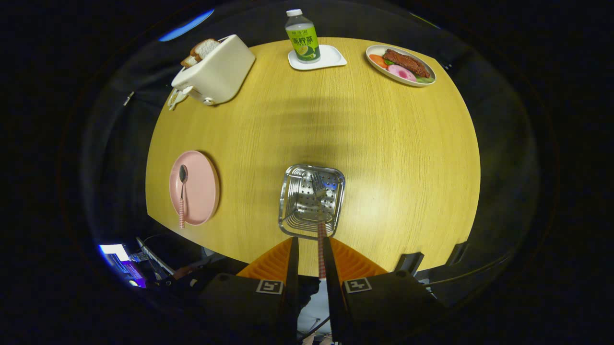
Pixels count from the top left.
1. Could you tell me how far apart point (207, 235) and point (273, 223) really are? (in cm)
21.8cm
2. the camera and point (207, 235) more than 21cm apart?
yes
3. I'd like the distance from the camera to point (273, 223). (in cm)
30.5cm
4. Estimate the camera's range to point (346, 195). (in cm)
28.4cm
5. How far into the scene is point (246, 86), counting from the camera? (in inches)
13.2in
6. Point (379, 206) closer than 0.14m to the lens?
no
